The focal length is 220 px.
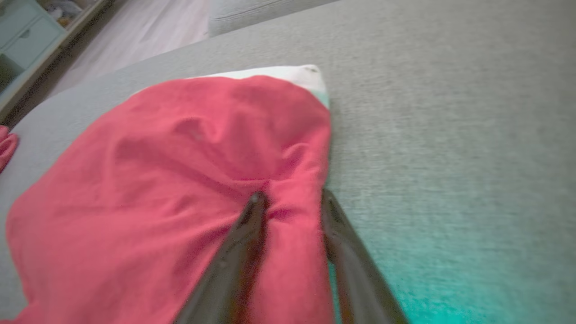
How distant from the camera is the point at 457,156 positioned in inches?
3.69

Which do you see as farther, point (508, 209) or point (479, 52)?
point (479, 52)

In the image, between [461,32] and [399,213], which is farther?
[461,32]

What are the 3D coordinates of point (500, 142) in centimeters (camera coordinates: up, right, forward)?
(1.6, 9.0, 9.1)

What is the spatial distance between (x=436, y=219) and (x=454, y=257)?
0.048ft

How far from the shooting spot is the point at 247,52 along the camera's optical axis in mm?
197

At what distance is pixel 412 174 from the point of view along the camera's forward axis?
0.096m

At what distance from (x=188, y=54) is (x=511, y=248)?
0.301 m

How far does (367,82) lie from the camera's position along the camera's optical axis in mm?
129

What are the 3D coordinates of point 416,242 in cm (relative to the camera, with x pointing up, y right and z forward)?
(-2.4, 4.9, 8.5)

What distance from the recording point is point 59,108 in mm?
308

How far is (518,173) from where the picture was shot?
8.4 cm

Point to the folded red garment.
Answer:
(157, 180)

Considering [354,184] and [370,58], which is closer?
[354,184]

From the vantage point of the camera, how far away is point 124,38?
62.92 inches

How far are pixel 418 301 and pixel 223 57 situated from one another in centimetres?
23.1

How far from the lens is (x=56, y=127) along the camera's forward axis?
268 mm

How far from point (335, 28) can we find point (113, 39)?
232.0 centimetres
